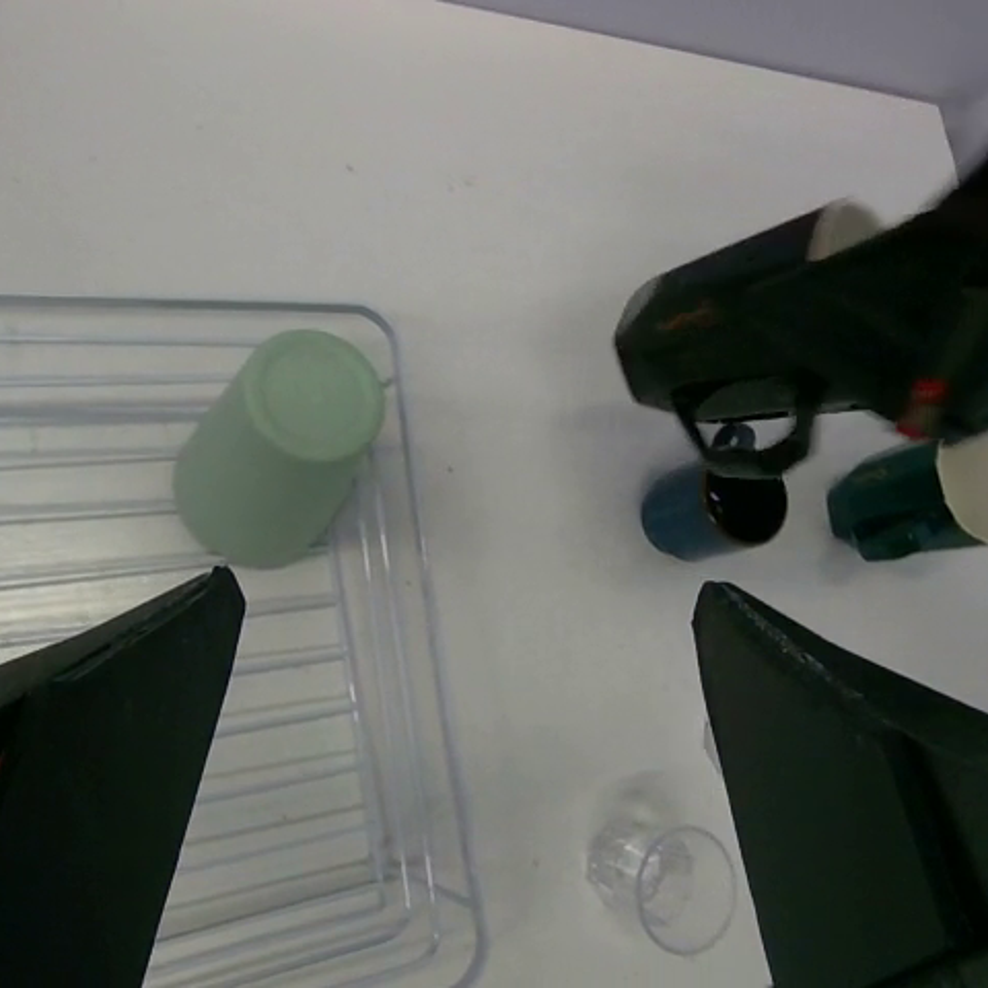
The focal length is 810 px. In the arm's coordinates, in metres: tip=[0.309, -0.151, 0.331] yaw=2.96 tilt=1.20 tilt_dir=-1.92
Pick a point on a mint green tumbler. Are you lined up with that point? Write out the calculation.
Mint green tumbler: pixel (268, 462)
Where the gripper would land if it went straight down: (256, 680)
Offset right in the image ~ -0.019 m
Offset up in the image ~ 0.080 m
Image right, in the arm's axes = (cos(yaw), sin(yaw)) = (cos(2.96), sin(2.96)) = (-0.984, 0.181)
Image up, in the arm's axes = (-sin(yaw), cos(yaw)) = (-0.181, -0.984)
Move = offset right * image right + offset up * image up = -0.019 * (-0.984, 0.181) + 0.080 * (-0.181, -0.984) = (0.004, -0.082) m
New position = tip + move = (0.309, -0.151) + (0.004, -0.082) = (0.313, -0.233) m
Length of the move = sqrt(0.004**2 + (-0.082)**2) = 0.082 m
Lined up (within 0.02 m)? 0.082 >= 0.02, so no
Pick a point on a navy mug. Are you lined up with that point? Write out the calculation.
Navy mug: pixel (698, 515)
Where the gripper would land if it went straight down: (256, 680)
Offset right in the image ~ 0.236 m
Offset up in the image ~ 0.101 m
Image right, in the arm's axes = (cos(yaw), sin(yaw)) = (cos(2.96), sin(2.96)) = (-0.984, 0.181)
Image up, in the arm's axes = (-sin(yaw), cos(yaw)) = (-0.181, -0.984)
Move = offset right * image right + offset up * image up = 0.236 * (-0.984, 0.181) + 0.101 * (-0.181, -0.984) = (-0.251, -0.057) m
New position = tip + move = (0.309, -0.151) + (-0.251, -0.057) = (0.058, -0.208) m
Length of the move = sqrt((-0.251)**2 + (-0.057)**2) = 0.257 m
Lined up (within 0.02 m)? 0.257 >= 0.02, so no
